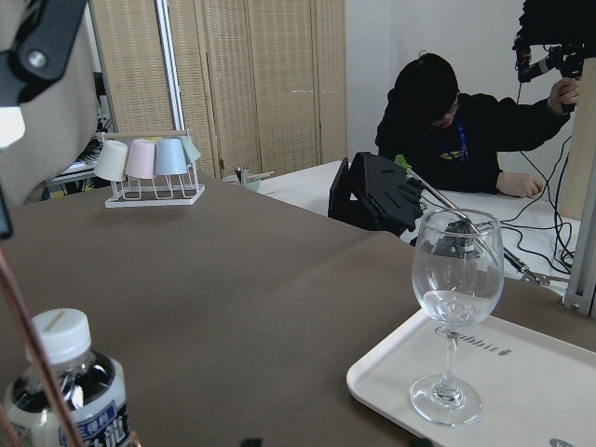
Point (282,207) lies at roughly 101.6 cm from the camera.
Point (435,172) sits 141.9 cm from the camera.
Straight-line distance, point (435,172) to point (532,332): 96.7 cm.
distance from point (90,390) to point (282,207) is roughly 79.9 cm
